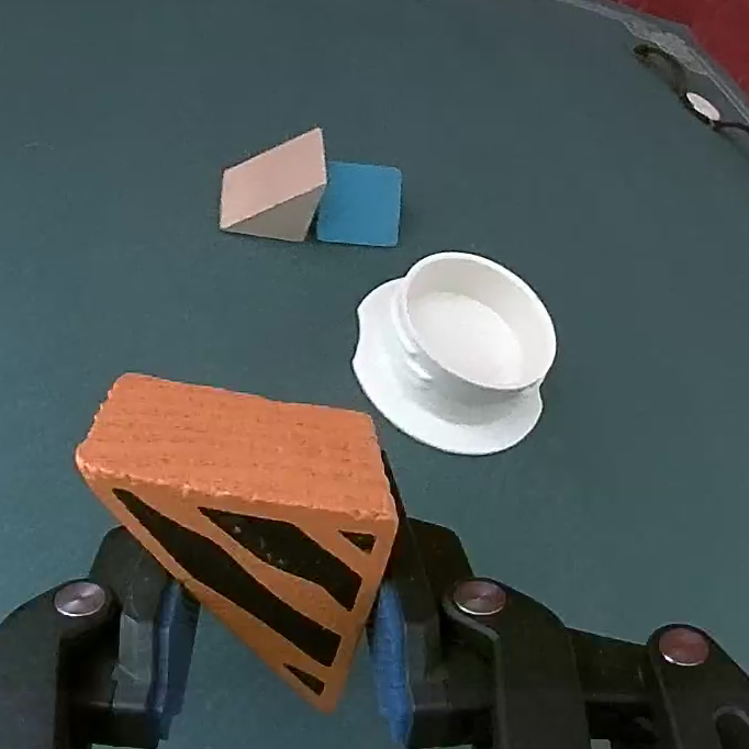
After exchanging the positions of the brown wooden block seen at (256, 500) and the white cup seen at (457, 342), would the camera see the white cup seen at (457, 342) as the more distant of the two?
no
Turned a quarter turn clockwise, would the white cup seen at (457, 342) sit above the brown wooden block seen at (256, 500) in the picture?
no
